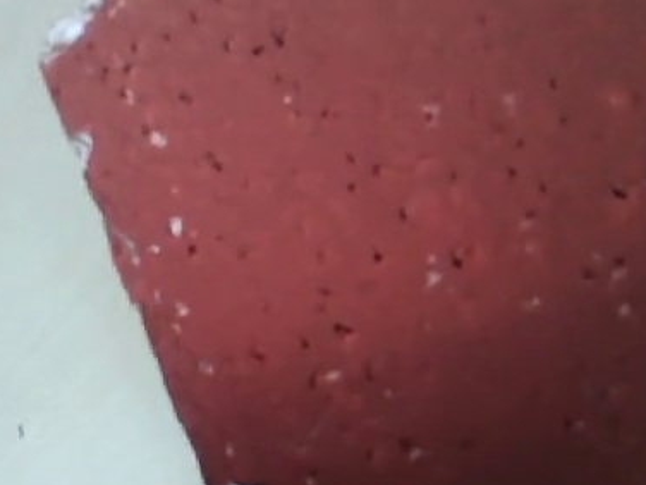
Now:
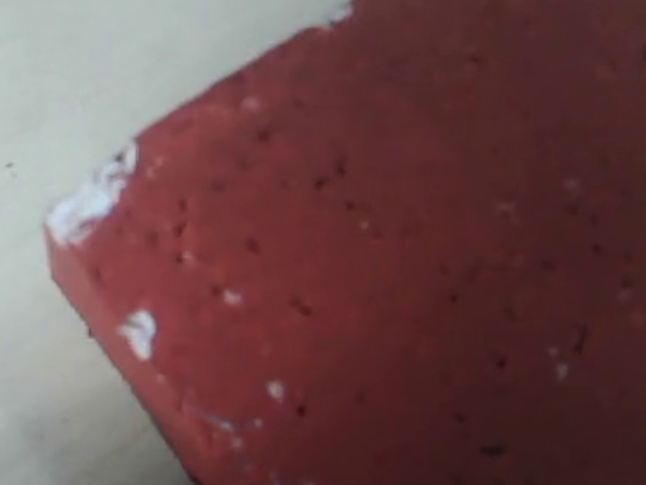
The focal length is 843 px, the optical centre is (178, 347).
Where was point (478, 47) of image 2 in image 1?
out of view
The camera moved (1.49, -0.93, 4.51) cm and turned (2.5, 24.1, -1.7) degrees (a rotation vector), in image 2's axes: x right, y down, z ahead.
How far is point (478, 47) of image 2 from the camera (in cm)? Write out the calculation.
In image 1: out of view, so can't triangulate
Estimated depth ~ 10.7 cm
